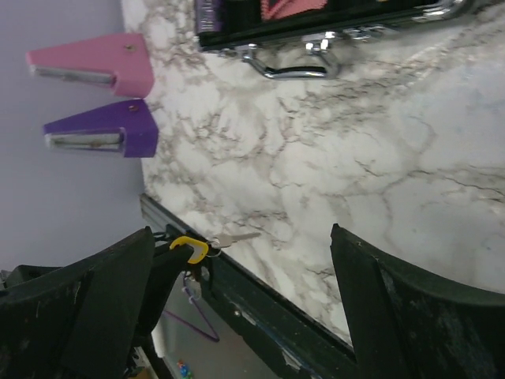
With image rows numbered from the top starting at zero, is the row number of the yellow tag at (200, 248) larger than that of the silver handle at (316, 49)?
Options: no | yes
yes
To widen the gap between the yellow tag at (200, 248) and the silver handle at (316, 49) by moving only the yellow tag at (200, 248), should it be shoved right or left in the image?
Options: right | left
left
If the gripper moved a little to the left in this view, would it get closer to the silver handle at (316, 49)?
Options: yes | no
no
